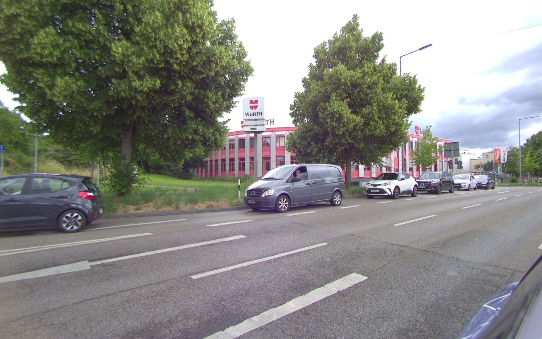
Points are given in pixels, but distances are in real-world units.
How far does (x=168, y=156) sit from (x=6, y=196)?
7698 mm

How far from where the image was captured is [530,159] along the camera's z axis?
5108 centimetres

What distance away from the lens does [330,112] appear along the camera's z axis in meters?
16.6

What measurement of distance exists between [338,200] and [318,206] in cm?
120

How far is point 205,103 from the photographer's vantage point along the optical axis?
1104 centimetres

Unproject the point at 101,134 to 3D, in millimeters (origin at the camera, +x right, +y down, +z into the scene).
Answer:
(-6676, -1247, 11291)

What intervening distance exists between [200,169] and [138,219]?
145 feet

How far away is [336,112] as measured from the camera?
16181 millimetres

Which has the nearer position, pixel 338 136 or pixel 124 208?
pixel 124 208

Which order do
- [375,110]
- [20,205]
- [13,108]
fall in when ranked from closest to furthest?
[20,205], [13,108], [375,110]

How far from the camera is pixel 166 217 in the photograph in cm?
964

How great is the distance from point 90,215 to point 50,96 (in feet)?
15.0

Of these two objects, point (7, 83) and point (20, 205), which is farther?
point (7, 83)

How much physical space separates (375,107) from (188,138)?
11255 millimetres

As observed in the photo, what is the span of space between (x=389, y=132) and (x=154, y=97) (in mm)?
14340

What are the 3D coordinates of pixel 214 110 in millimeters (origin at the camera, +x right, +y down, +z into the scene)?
(-2207, -2245, 11807)

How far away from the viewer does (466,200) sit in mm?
14700

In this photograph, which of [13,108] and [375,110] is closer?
[13,108]

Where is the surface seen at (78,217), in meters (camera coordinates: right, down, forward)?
(-4.74, 1.24, 7.03)

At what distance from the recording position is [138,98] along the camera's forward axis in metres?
9.09

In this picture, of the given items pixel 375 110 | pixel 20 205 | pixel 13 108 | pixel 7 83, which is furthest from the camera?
pixel 375 110

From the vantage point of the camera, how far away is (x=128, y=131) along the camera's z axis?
12090mm

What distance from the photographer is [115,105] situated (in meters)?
10.7
